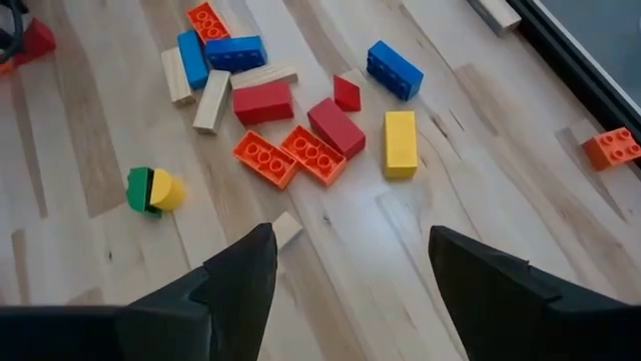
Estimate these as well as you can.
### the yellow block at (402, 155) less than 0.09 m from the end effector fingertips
No

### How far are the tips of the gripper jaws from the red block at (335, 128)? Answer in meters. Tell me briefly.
0.236 m away.

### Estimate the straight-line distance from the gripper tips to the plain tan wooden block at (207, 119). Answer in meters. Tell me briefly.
Roughly 0.308 m.

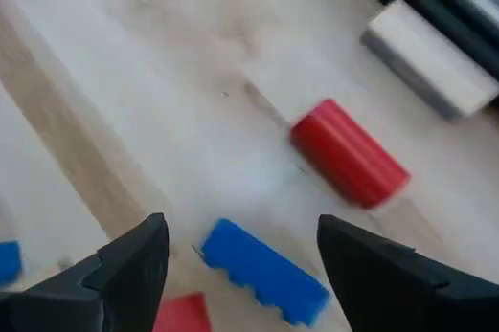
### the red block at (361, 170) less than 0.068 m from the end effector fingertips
No

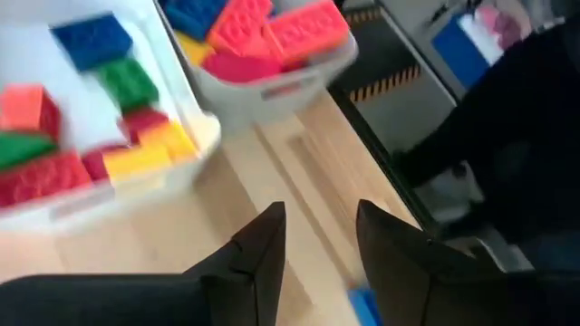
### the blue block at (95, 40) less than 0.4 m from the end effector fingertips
Yes

